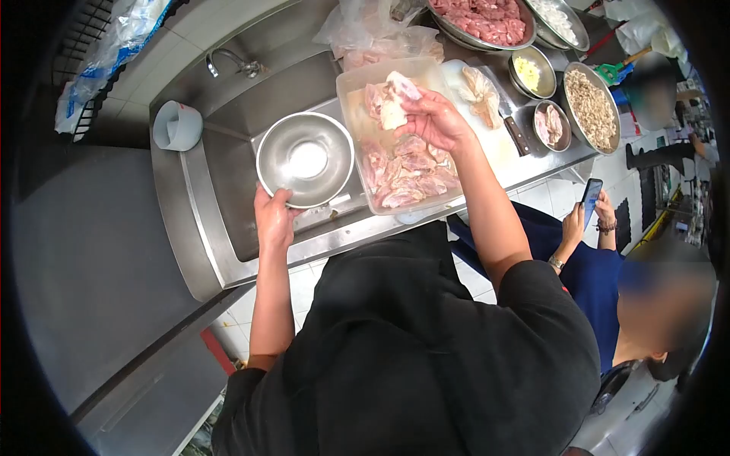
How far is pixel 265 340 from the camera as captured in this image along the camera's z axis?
352mm

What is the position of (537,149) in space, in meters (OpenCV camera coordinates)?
(0.506, -0.213, 0.544)

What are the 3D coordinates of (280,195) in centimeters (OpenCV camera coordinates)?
(-14.9, -4.2, 37.2)

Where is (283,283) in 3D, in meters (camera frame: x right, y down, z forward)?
(-0.152, 0.114, 0.391)

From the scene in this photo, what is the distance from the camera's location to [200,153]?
23.79 inches

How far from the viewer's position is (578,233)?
408 mm

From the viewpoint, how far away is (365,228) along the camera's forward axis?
618 millimetres

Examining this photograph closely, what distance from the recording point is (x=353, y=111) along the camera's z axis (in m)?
0.537

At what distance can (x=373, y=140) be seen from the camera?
0.530 meters

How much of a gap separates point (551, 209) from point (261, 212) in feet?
5.860

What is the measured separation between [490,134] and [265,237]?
0.596 metres

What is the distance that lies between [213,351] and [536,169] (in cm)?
252.6

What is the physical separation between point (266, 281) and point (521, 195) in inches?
62.70

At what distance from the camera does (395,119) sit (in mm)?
360

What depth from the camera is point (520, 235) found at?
337 millimetres

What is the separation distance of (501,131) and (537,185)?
1.198 meters

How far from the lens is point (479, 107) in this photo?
0.515 metres
